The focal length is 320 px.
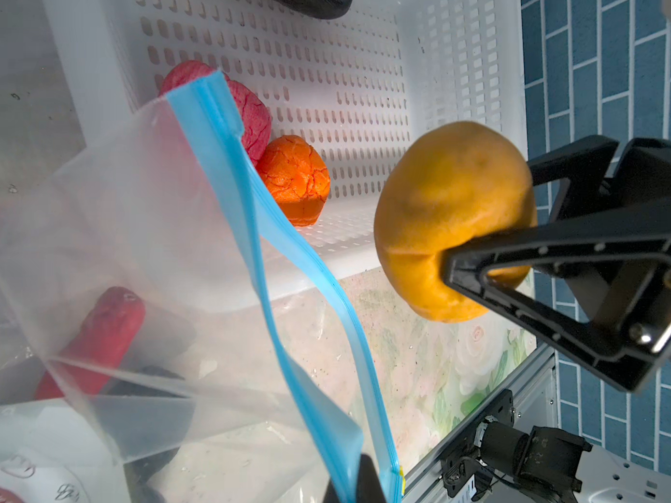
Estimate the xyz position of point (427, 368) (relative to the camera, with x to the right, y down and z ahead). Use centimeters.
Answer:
(12.3, 14.7, 41.6)

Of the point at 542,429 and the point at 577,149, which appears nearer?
the point at 577,149

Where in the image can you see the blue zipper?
(251,201)

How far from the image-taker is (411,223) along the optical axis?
11.4 centimetres

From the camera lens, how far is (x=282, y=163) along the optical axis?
0.21 metres

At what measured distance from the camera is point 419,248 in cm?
11.3

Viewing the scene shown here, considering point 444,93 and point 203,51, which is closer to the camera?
point 203,51

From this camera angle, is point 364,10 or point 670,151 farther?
point 364,10

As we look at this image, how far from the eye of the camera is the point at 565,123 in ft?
1.94

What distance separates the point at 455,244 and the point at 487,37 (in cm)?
29.2

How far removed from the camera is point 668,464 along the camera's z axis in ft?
1.79

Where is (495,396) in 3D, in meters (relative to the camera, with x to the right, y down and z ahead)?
(0.275, 0.233, 0.524)

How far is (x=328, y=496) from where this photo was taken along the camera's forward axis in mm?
73

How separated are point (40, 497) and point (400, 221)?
0.740 feet

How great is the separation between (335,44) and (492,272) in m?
0.29

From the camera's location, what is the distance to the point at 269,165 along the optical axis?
8.19 inches

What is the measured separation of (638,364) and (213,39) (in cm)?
30.6

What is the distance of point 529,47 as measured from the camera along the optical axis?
614 millimetres
